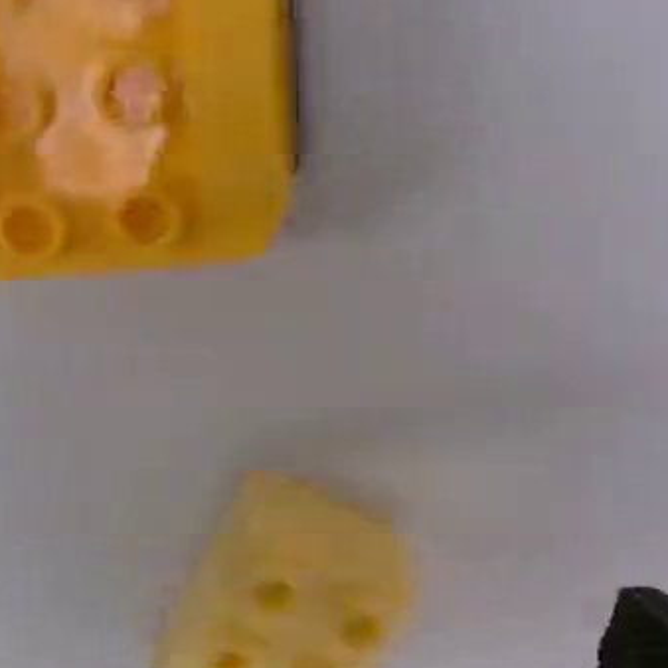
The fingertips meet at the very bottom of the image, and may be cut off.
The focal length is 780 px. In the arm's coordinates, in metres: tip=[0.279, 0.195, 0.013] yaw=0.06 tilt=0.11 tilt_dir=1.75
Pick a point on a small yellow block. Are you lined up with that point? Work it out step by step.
Small yellow block: at (287, 607)
Going straight down, the gripper lands at: (244, 457)
Error right in the picture ≈ 0.007 m
Error up in the picture ≈ -0.020 m
Picture right, in the arm's axes = (cos(yaw), sin(yaw)) = (cos(0.06), sin(0.06)) = (0.998, 0.060)
Picture up, in the arm's axes = (-sin(yaw), cos(yaw)) = (-0.060, 0.998)
Move = error right × picture right + error up × picture up = 0.007 × (0.998, 0.060) + (-0.020) × (-0.060, 0.998) = (0.008, -0.020) m
Target = tip + move = (0.279, 0.195) + (0.008, -0.020) = (0.287, 0.175) m
Distance to move = √(0.008² + (-0.020)²) = 0.022 m
Lined up (within 0.02 m)? 0.022 ≥ 0.02, so no
